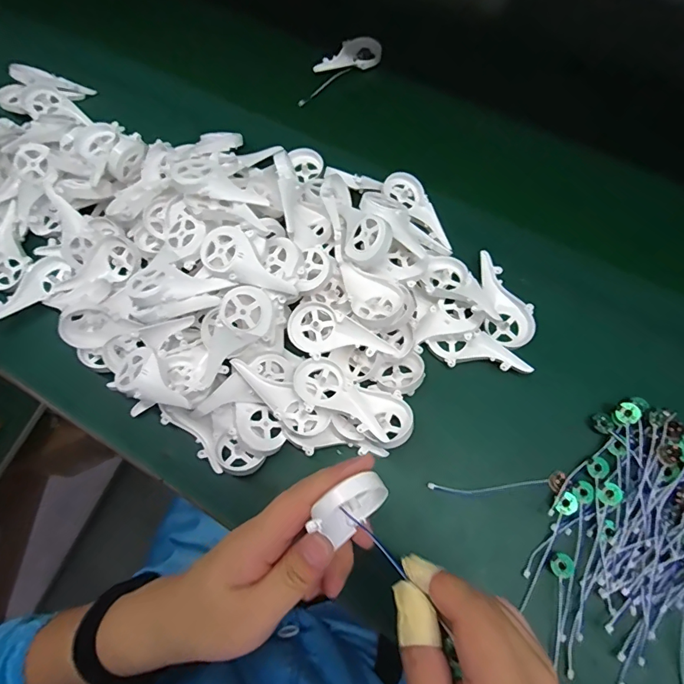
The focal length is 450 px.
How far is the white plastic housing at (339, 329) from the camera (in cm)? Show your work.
Endpoints: (296, 347), (397, 349)
Actual size ~ 8.9 cm
Apparent size = sqrt((397 - 296)**2 + (349 - 347)**2) = 101 px
Depth = focal length * actual size / apparent size = 450 * 8.9 / 101 = 39.7 cm
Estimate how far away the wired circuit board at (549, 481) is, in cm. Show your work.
Endpoints: (427, 488), (565, 477)
Actual size ~ 11.5 cm
Apparent size = sqrt((565 - 427)**2 + (488 - 477)**2) = 138 px
Depth = focal length * actual size / apparent size = 450 * 11.5 / 138 = 37.5 cm
